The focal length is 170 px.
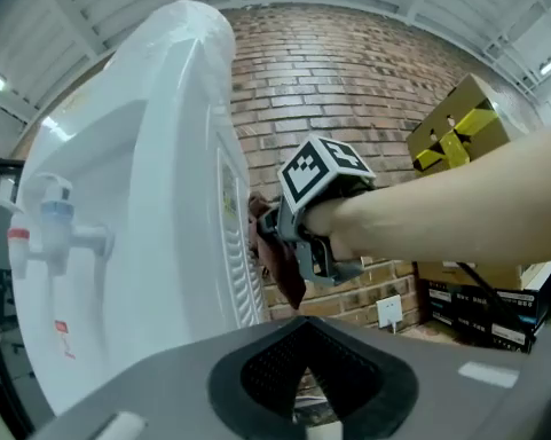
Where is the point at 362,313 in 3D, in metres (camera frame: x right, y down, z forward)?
(0.256, 0.283, 0.436)

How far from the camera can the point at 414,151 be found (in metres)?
0.405

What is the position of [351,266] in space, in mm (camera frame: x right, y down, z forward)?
(92, 57, 194)

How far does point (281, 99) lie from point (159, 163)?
2.197 feet

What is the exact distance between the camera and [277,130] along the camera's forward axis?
56.8 cm

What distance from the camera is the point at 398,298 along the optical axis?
16.88 inches

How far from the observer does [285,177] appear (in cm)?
20.5

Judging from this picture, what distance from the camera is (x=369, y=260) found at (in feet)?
1.531

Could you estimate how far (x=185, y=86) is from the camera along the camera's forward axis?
0.347ft

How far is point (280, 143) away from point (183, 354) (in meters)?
0.588

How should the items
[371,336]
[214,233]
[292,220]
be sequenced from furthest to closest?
[292,220]
[214,233]
[371,336]

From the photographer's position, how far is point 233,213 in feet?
0.700

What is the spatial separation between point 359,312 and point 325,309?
0.346ft

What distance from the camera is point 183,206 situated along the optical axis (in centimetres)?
10.4

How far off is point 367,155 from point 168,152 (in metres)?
0.608

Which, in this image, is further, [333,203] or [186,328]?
[333,203]

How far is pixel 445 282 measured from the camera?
314mm

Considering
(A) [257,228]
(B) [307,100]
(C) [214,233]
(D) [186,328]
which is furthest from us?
(B) [307,100]

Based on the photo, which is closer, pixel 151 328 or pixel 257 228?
pixel 151 328

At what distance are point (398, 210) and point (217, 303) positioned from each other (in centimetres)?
15.6

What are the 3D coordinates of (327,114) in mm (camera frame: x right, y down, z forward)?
(180, -398, 573)

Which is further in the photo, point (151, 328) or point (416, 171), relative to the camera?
point (416, 171)

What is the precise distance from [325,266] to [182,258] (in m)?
0.150
